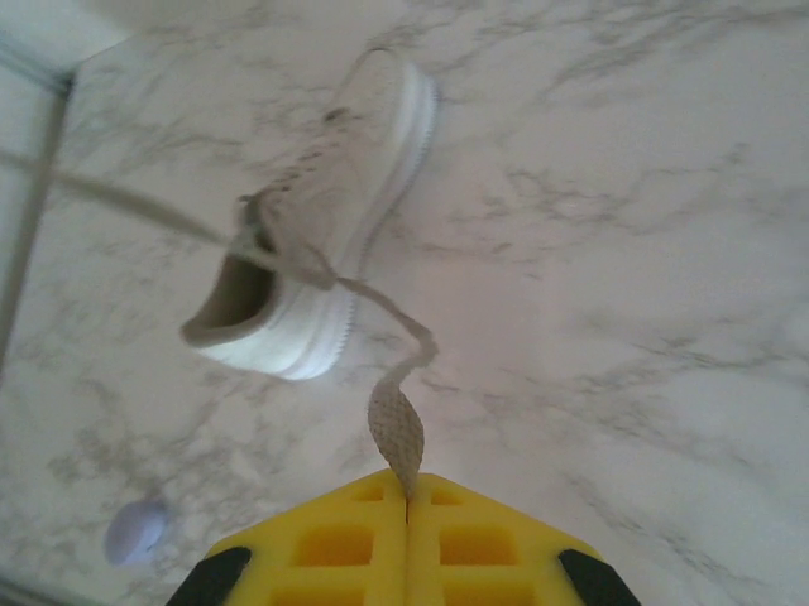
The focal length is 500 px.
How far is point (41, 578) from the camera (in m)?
0.52
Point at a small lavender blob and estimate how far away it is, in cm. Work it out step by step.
Pixel: (137, 529)
Endpoints: (112, 519), (157, 544)
Size in the image = sqrt((157 - 112)^2 + (544 - 519)^2) = 51 px
Actual size ≈ 4.7 cm
Distance = focal length * actual size / size in the image = 500 * 4.7 / 51 = 46.1 cm
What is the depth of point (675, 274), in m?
0.30
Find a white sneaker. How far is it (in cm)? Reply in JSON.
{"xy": [316, 216], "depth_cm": 34.8}
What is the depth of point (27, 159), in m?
0.77
